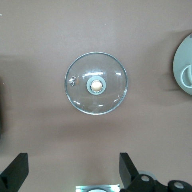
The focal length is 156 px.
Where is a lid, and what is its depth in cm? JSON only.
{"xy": [96, 83], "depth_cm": 55.7}
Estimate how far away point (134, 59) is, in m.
0.576
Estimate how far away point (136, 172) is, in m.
0.116
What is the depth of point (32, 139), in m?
0.635
